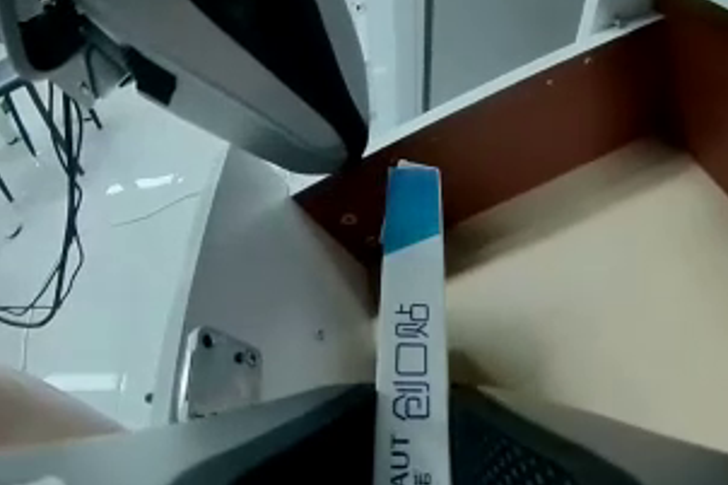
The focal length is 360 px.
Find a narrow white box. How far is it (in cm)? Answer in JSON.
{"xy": [413, 392], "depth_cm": 10.3}
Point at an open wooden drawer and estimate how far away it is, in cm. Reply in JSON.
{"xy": [685, 261], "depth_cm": 20.1}
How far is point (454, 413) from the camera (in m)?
0.100
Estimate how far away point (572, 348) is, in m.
0.205
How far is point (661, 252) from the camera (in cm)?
21.2
